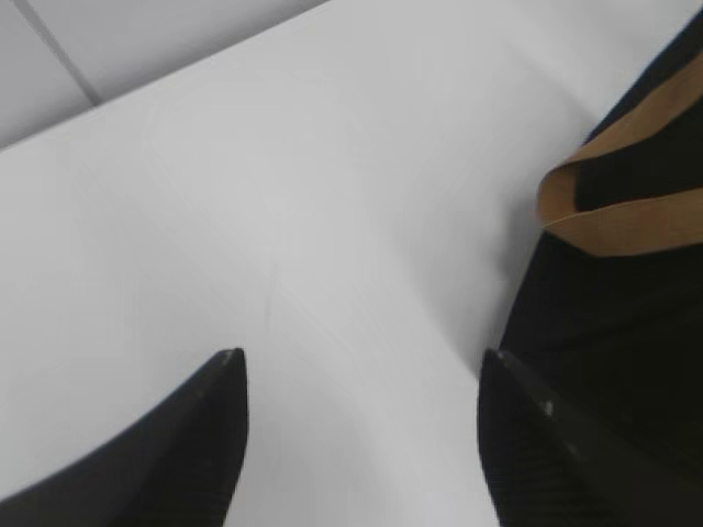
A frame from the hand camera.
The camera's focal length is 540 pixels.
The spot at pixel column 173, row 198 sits 16.0 inches from the camera.
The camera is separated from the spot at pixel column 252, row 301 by 14.3 inches.
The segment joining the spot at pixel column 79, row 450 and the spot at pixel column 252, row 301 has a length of 5.2 inches.
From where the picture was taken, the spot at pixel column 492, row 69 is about 18.1 inches away.
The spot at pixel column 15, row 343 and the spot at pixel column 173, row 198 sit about 5.5 inches from each other.
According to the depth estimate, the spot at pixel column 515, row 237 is 15.0 inches from the camera.
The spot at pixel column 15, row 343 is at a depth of 14.0 inches.
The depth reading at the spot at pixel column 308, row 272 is 14.7 inches.
